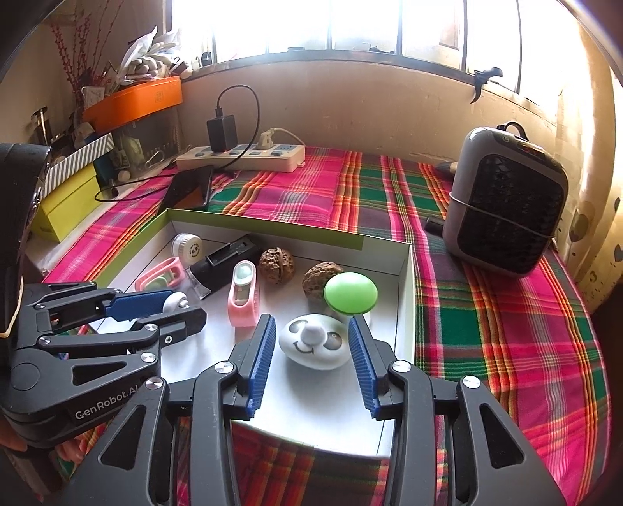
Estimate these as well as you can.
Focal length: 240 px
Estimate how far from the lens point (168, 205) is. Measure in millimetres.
279 millimetres
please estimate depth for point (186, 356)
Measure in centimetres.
14.1 centimetres
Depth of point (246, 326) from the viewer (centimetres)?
15.5 centimetres
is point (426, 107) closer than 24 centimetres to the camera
no
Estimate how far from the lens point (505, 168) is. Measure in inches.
5.2 inches
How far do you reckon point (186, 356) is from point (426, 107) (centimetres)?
53.8 centimetres
